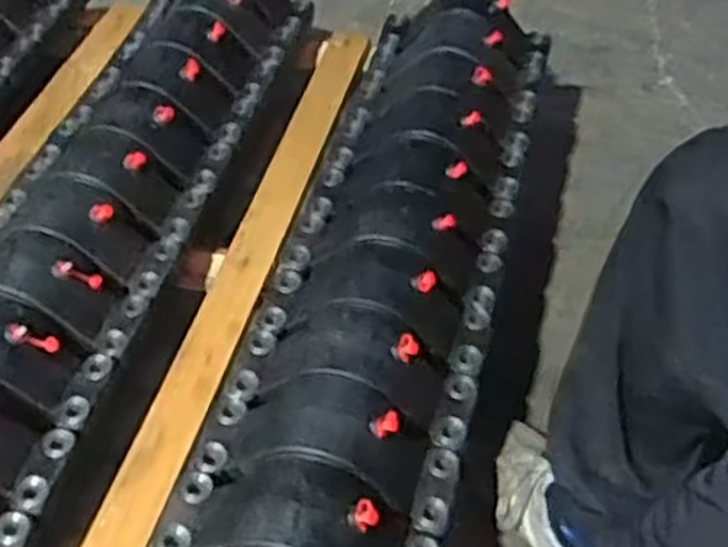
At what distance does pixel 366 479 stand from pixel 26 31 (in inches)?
33.91

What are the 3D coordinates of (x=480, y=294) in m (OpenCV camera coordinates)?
(0.120, 0.022, 0.911)

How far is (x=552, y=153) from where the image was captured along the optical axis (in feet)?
4.08

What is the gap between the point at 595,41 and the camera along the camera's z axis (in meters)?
1.38

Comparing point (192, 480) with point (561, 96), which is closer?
point (192, 480)

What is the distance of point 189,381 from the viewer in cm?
91.3

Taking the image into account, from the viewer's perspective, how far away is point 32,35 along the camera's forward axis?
1247mm

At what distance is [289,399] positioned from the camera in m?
0.78

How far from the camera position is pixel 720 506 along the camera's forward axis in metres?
0.43

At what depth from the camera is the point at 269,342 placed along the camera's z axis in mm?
876

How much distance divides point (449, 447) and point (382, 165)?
0.33 m

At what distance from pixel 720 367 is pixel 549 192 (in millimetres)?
677

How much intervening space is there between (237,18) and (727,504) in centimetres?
94.5

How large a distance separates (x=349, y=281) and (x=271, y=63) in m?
0.46

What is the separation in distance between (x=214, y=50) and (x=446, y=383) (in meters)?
0.56

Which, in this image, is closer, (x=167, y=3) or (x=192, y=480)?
(x=192, y=480)

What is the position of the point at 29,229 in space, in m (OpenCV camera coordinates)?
(-0.333, -0.044, 0.899)

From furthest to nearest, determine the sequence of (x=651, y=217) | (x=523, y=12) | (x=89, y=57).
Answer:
1. (x=523, y=12)
2. (x=89, y=57)
3. (x=651, y=217)

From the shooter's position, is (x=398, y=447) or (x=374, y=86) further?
(x=374, y=86)

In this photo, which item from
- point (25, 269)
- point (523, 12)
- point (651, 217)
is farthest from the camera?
point (523, 12)

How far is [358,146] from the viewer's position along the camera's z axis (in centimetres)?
104.5

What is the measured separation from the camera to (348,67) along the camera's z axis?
4.015 feet

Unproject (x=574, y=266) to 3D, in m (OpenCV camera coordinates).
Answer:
(0.270, -0.008, 1.132)
